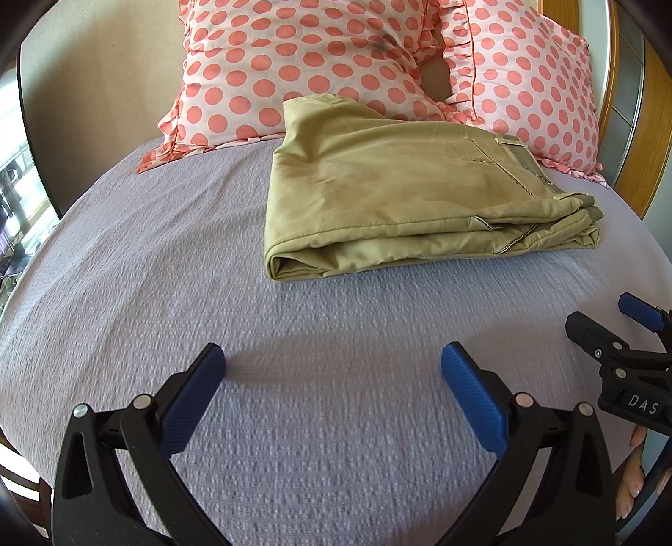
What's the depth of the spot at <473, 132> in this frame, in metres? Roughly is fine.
about 0.27 metres
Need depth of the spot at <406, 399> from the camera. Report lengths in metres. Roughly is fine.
about 0.10 metres
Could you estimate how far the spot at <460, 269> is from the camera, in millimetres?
about 149 millimetres
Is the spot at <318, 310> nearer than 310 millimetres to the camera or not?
yes
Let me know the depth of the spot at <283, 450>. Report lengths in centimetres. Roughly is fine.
about 8 centimetres
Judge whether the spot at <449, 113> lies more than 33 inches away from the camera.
no
